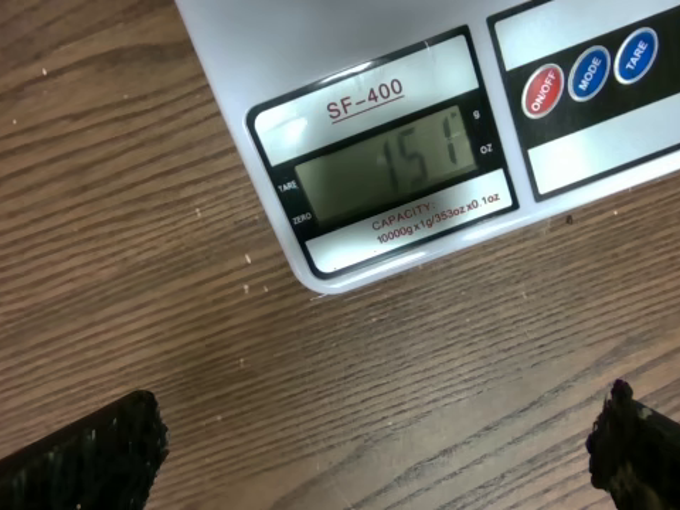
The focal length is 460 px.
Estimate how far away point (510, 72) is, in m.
0.133
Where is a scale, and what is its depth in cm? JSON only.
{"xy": [438, 119], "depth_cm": 13.5}
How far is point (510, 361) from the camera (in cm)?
17.0
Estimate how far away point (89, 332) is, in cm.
16.3
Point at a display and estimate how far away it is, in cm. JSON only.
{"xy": [394, 165], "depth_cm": 13.8}
